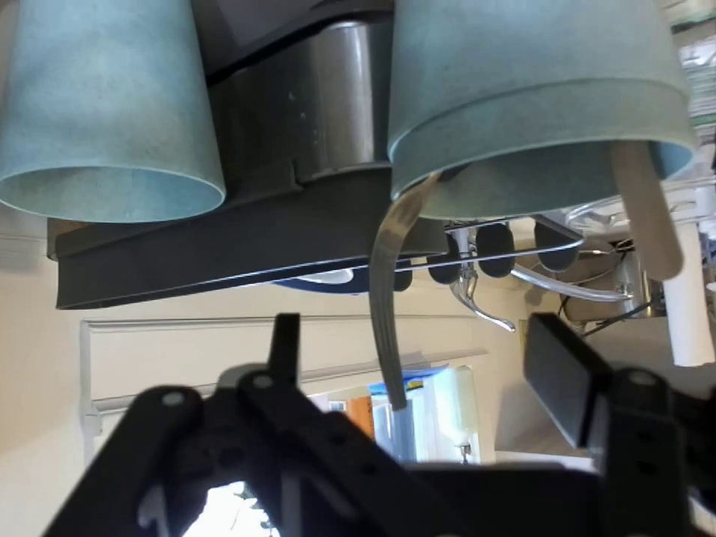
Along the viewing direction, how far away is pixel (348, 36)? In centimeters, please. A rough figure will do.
24 centimeters
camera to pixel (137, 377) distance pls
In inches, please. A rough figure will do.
21 inches
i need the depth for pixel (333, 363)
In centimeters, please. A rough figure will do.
79 centimeters
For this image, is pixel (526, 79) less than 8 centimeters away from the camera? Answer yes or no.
No
